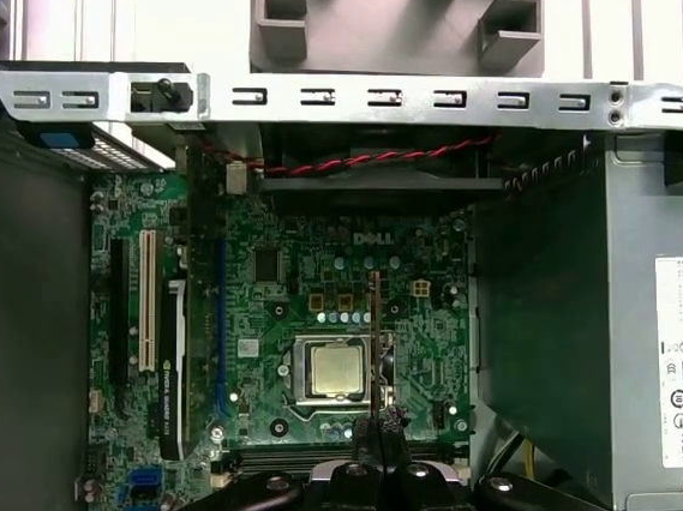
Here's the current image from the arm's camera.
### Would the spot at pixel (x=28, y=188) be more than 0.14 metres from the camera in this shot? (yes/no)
yes

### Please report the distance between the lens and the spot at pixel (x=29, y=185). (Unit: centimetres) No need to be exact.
25

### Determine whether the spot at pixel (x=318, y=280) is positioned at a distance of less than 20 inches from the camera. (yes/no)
yes

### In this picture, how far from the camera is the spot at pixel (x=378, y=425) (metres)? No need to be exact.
0.15

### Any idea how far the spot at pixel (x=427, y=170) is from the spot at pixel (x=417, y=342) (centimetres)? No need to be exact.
17

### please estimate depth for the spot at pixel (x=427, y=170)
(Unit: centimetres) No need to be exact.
17

